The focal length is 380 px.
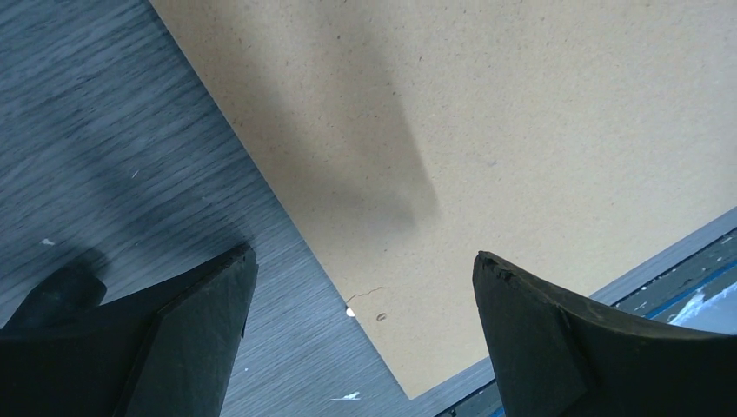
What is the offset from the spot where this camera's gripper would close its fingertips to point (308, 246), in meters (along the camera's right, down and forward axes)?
(-0.021, -0.003, 0.006)

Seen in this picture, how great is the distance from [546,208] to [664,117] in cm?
7.7

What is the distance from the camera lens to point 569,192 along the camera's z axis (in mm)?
201

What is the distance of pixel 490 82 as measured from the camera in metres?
0.143

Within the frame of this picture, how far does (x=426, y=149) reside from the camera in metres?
0.150

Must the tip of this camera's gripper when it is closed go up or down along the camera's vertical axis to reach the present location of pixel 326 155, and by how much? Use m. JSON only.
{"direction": "up", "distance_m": 0.038}

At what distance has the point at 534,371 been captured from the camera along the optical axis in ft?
0.300

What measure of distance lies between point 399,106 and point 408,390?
0.669 ft

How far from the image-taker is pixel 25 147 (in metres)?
0.103

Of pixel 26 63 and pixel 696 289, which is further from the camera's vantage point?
pixel 696 289

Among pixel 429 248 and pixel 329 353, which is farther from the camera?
pixel 329 353

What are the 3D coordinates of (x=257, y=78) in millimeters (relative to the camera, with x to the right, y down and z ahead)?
(-33, -39, 113)

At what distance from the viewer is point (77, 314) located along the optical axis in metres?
0.078

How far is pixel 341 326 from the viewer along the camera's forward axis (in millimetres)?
197

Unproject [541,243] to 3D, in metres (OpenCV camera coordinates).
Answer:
(0.101, 0.020, 0.218)

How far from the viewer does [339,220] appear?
15.4 cm

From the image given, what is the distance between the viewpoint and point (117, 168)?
115 millimetres

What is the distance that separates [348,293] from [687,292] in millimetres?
366

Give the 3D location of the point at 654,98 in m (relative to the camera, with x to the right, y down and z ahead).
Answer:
(0.142, -0.055, 0.184)

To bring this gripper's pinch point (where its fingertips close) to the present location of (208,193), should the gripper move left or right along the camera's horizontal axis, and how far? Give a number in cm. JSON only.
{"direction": "left", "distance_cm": 5.2}

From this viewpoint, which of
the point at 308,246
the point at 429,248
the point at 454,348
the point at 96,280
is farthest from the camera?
the point at 454,348

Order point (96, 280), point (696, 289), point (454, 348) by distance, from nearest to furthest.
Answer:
point (96, 280) → point (454, 348) → point (696, 289)

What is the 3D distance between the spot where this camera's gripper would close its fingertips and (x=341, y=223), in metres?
0.016

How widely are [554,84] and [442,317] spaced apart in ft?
0.454

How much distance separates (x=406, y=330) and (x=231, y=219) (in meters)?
0.125

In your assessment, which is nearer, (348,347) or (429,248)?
(429,248)

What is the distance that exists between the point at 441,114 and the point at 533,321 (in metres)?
0.083
